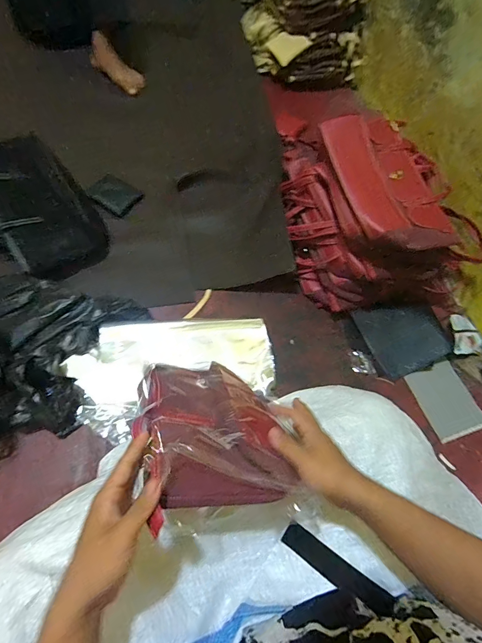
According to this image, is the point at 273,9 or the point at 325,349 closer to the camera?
the point at 325,349

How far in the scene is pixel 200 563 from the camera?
459mm

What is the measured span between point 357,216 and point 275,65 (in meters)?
1.074

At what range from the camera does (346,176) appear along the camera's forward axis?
0.738 m

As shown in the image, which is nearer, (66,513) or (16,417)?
(66,513)

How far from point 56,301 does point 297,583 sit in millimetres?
667

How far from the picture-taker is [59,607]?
0.293 metres

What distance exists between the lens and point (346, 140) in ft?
2.368

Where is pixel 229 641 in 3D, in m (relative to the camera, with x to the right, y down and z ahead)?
(-0.013, 0.370, 0.404)

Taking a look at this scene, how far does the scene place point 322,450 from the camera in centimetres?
41.1

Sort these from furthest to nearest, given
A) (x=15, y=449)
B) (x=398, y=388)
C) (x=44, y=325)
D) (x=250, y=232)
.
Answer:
1. (x=250, y=232)
2. (x=398, y=388)
3. (x=44, y=325)
4. (x=15, y=449)

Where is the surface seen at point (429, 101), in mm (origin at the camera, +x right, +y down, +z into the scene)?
(582, -680, 1081)

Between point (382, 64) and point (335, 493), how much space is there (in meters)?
1.518

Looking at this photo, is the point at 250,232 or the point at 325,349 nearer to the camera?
the point at 325,349

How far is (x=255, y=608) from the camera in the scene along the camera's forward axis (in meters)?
0.432

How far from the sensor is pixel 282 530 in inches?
19.61

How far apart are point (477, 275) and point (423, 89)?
2.174ft

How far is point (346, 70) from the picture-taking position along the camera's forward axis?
144.1 centimetres

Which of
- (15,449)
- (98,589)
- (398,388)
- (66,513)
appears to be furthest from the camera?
(398,388)

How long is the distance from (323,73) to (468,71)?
0.665 metres

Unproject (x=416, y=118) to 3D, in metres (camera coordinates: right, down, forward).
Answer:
(0.583, -0.673, 1.161)

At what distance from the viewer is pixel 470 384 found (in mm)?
850

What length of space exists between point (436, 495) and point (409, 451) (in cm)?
7.4
